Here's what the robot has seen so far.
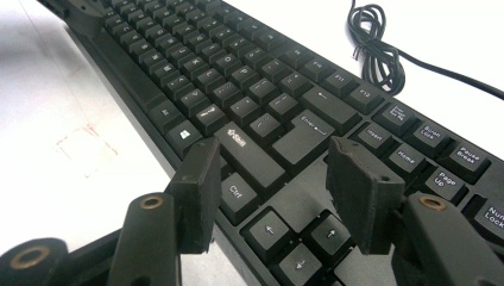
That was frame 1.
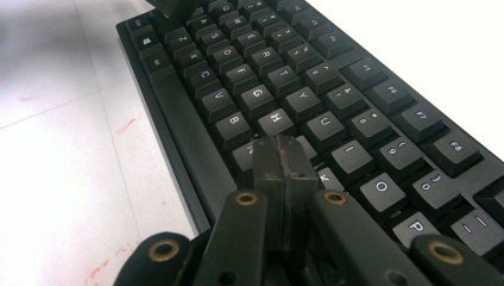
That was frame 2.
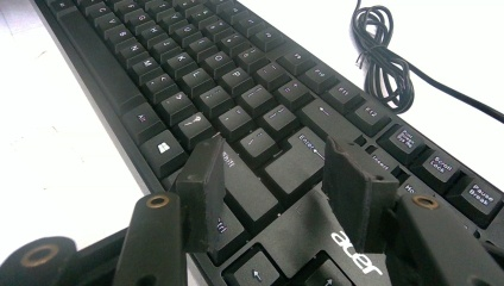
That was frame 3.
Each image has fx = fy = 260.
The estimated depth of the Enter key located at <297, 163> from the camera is 12.2 centimetres.
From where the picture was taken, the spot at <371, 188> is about 6.7 centimetres away.
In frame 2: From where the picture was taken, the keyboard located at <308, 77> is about 14.0 centimetres away.
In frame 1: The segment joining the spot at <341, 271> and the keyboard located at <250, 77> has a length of 12.2 centimetres.
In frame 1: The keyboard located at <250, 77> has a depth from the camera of 17.0 centimetres.
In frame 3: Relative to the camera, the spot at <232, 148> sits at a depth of 13.3 centimetres.
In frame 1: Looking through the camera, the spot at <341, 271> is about 10.5 centimetres away.
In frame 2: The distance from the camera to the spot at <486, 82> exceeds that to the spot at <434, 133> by 3.8 centimetres.
